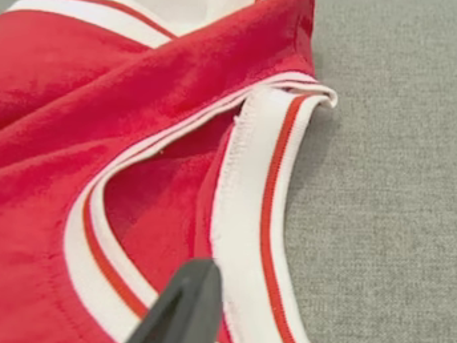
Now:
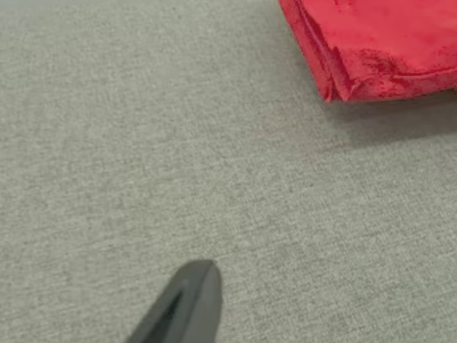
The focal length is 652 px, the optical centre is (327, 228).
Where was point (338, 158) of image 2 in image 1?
out of view
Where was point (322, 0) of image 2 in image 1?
out of view
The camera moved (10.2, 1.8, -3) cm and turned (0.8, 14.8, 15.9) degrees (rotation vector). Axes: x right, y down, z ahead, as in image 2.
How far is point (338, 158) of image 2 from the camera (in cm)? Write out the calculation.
In image 1: out of view, so can't triangulate
Depth ≈ 25.2 cm
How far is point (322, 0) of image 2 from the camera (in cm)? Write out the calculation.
In image 1: out of view, so can't triangulate
Depth ≈ 25.5 cm
